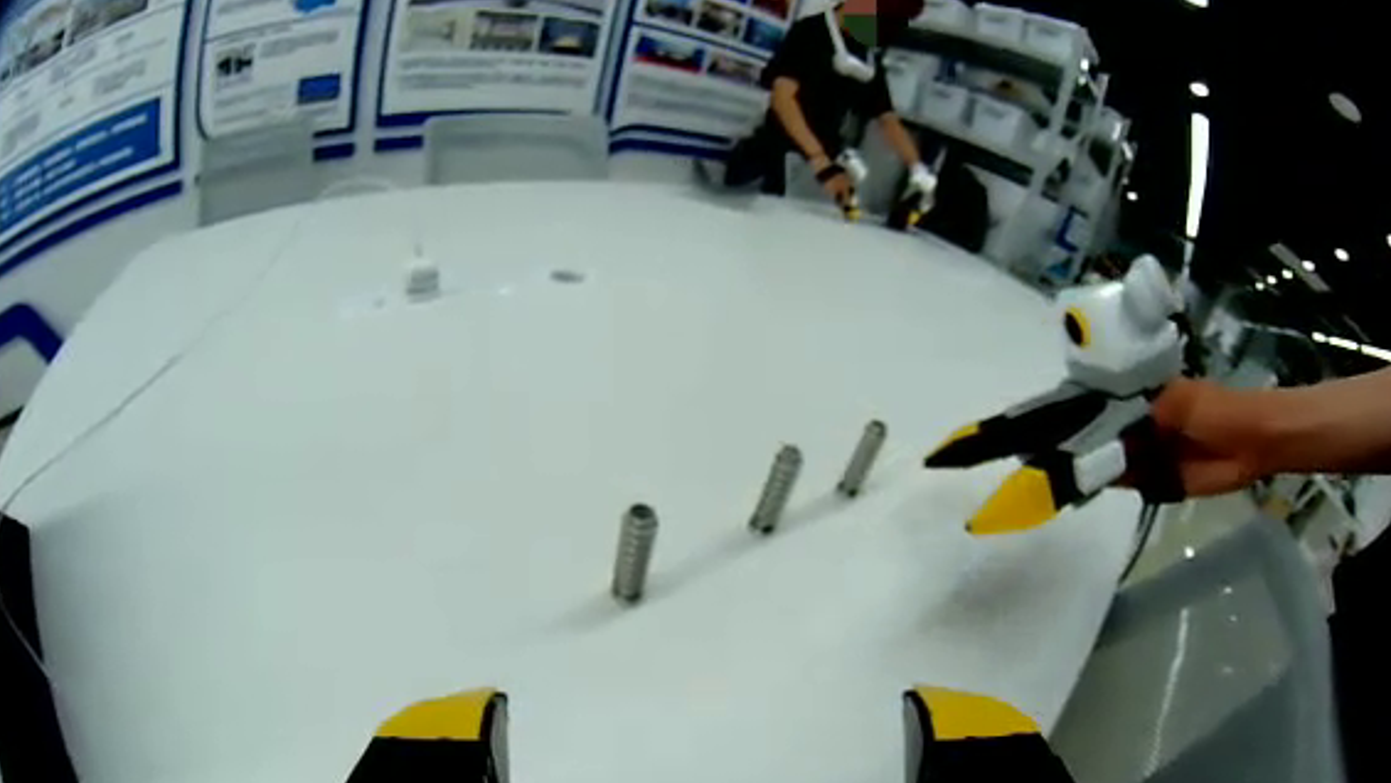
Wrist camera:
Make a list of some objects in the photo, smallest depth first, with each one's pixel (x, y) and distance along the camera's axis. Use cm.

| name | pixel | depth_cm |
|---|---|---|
| metal spring | [638, 525] | 21.3 |
| metal spring | [786, 466] | 27.5 |
| metal spring | [872, 439] | 32.1 |
| gray mesh chair | [471, 148] | 87.6 |
| white storage bin | [998, 124] | 184.4 |
| white storage bin | [941, 104] | 203.2 |
| white storage bin | [907, 75] | 206.6 |

